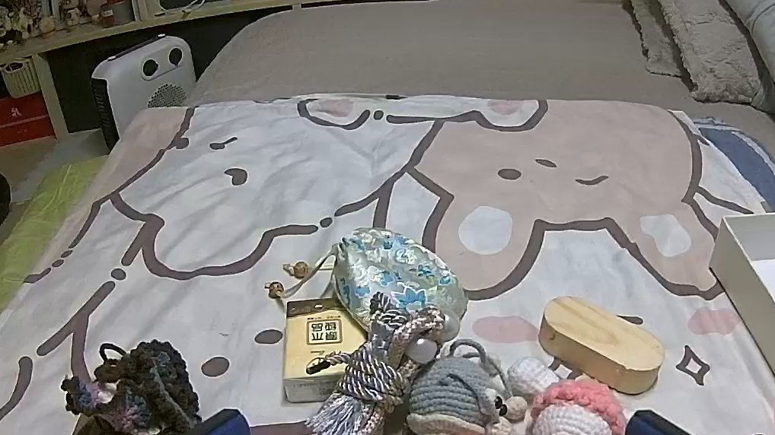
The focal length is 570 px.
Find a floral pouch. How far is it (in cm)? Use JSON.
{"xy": [397, 272], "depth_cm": 39.2}
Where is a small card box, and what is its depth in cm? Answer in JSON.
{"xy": [319, 350], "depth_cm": 35.2}
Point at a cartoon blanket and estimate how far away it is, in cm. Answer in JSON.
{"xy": [256, 185], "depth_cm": 54.3}
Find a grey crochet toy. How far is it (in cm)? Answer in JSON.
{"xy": [451, 401], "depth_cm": 30.5}
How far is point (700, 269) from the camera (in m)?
0.45
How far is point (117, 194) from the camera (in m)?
0.52
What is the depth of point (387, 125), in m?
0.63
